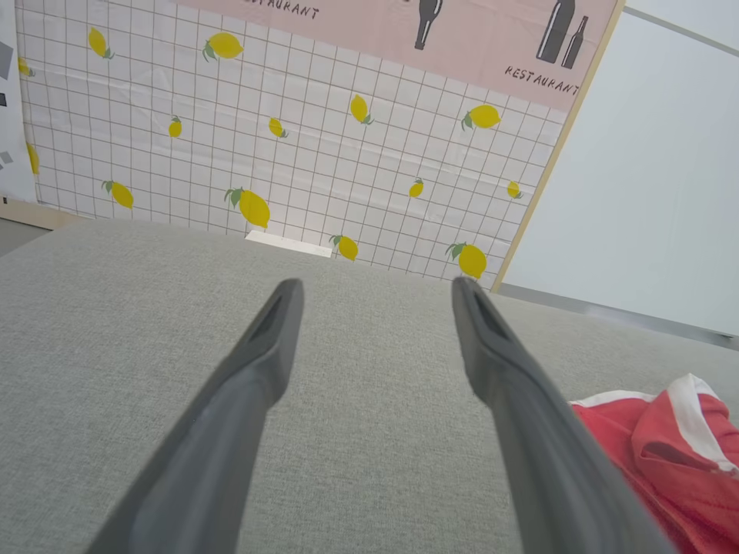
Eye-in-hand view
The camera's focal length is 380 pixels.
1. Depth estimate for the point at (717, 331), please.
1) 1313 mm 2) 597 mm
1
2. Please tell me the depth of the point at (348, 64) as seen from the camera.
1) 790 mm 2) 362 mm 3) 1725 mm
1
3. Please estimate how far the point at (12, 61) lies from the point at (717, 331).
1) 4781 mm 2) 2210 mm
2
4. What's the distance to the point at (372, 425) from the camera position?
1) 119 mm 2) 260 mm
2
